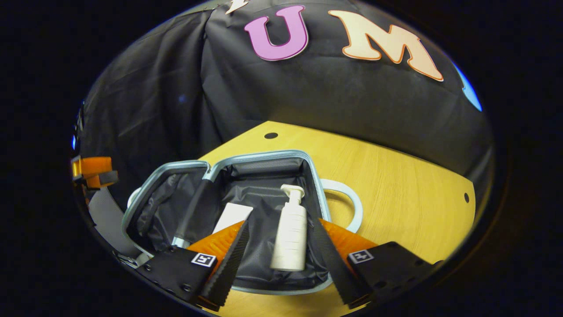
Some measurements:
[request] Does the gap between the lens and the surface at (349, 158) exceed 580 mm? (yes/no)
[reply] no
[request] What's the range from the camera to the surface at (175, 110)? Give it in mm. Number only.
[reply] 630
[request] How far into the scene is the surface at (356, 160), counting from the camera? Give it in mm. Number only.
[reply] 402
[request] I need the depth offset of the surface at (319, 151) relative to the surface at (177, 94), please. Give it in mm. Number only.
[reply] -127
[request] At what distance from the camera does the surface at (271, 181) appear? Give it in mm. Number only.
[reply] 335
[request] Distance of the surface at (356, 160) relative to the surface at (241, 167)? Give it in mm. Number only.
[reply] 343
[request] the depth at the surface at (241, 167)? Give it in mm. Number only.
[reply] 335
